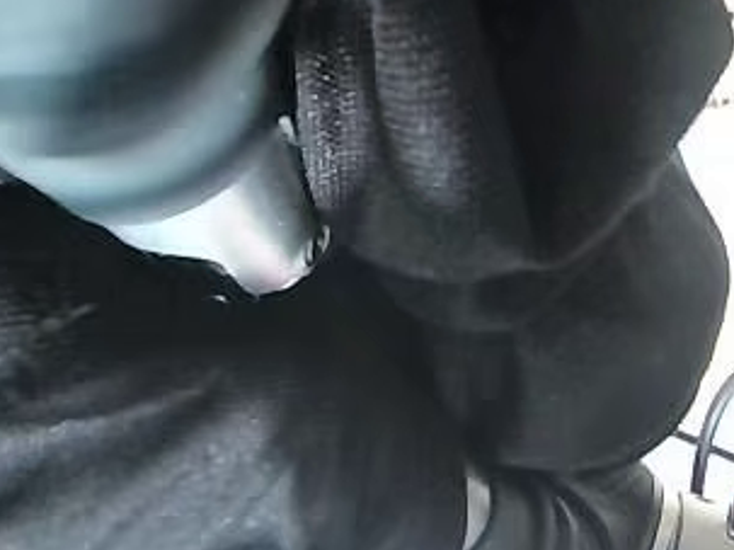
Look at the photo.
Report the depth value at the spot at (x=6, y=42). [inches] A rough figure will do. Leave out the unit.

2

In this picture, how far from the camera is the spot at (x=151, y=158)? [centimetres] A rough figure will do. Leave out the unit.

6

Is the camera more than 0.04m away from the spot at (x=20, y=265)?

yes

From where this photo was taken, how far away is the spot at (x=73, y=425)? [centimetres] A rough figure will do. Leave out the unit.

8

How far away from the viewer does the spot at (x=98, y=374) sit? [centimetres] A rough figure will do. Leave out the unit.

7

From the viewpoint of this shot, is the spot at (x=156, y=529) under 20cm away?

yes

